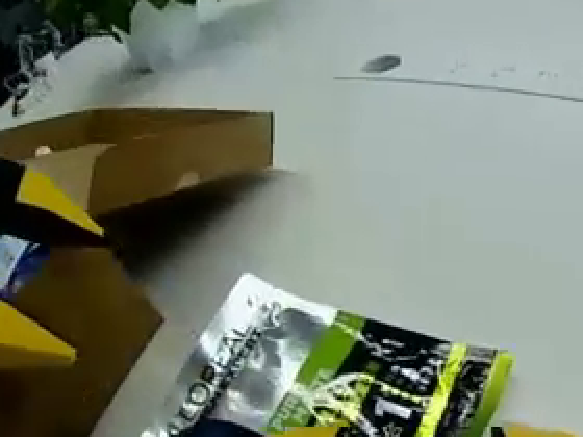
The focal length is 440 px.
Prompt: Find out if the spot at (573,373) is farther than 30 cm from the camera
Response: No

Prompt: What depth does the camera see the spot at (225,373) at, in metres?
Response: 0.226

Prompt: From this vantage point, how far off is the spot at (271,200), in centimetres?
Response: 32.0

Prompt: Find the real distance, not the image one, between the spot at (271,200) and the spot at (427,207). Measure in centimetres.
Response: 11.5

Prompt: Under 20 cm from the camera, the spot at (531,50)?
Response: No

